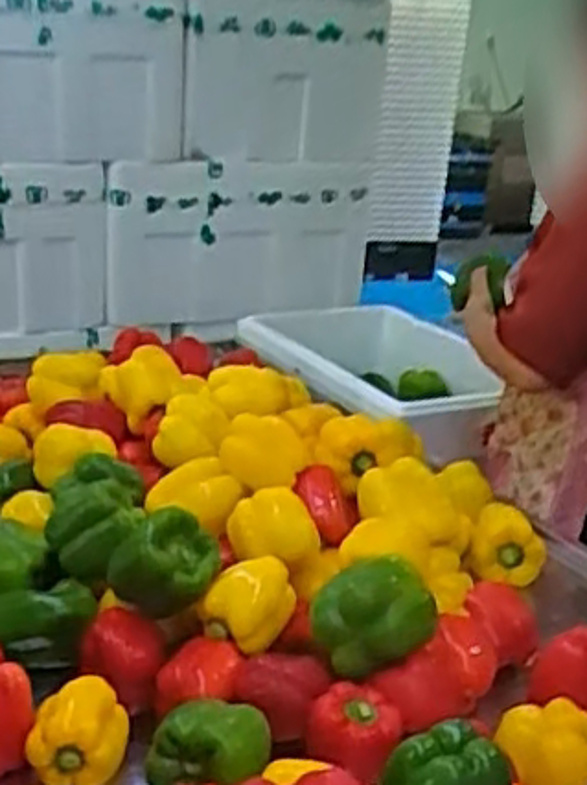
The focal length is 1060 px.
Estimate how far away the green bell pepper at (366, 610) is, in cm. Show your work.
Edge pixels: (316, 648), (422, 576)
True size ≈ 11.0 cm
Apparent size = √((422 - 316)² + (648 - 576)²) = 128 px
Distance from the camera = focal length · true size / apparent size = 1060 · 11.0 / 128 = 91.1 cm
